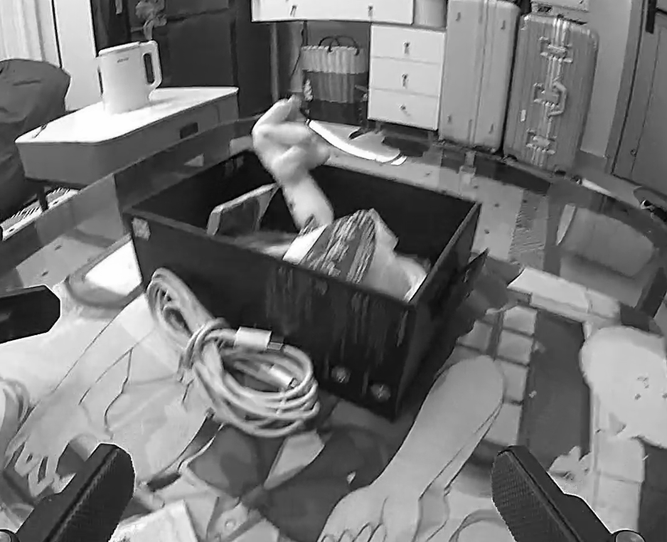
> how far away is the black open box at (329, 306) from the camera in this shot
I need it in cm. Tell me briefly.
That's 19.1 cm.
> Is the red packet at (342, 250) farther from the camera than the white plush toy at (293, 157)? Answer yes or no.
no
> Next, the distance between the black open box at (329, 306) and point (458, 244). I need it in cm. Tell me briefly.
Close to 7.9 cm.
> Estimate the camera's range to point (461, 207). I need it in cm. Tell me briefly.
Roughly 25.8 cm from the viewpoint.
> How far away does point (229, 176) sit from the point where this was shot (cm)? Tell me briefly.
That's 30.7 cm.
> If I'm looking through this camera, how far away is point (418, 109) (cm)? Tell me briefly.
Somewhere near 193.5 cm.
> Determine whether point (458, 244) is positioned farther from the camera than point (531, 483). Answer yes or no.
yes
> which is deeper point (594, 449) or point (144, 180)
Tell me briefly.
Point (144, 180), by depth.
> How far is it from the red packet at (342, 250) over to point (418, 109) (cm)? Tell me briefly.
That's roughly 193.2 cm.
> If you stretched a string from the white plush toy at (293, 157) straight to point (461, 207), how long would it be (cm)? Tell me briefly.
Approximately 10.8 cm.
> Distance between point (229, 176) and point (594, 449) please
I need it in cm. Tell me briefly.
Straight line: 29.5 cm.
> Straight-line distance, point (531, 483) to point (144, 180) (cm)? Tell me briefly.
approx 51.4 cm
